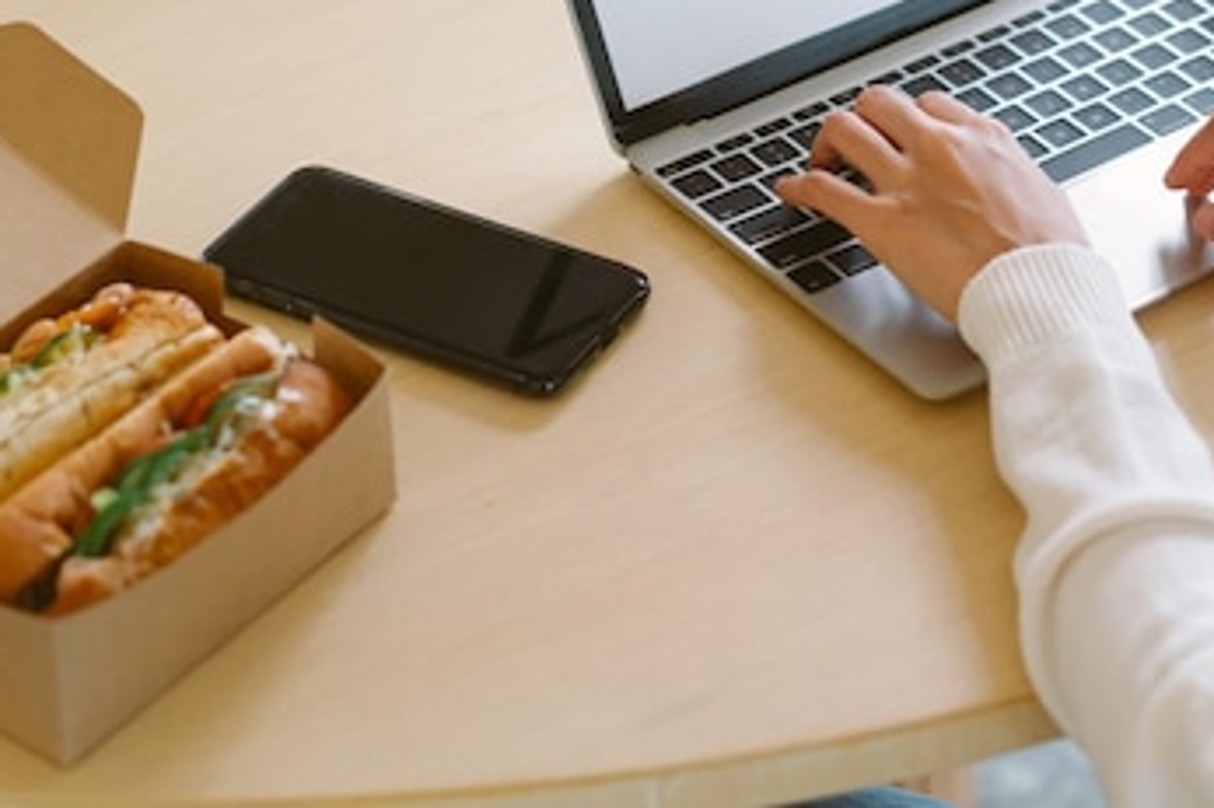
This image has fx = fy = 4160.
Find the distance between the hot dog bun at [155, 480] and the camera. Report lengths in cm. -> 134.6 cm
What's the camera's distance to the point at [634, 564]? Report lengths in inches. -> 54.6 in
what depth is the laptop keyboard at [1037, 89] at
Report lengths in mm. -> 1582 mm
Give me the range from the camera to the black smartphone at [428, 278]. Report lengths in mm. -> 1493 mm
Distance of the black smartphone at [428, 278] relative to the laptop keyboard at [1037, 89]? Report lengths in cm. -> 25.0 cm
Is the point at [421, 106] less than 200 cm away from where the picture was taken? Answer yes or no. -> Yes
